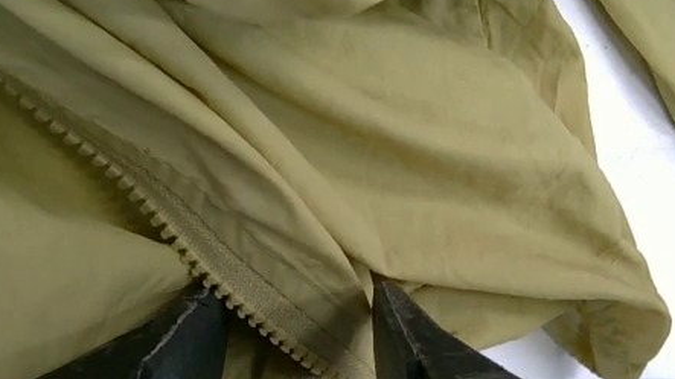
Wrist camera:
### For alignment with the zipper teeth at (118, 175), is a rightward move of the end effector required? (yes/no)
No.

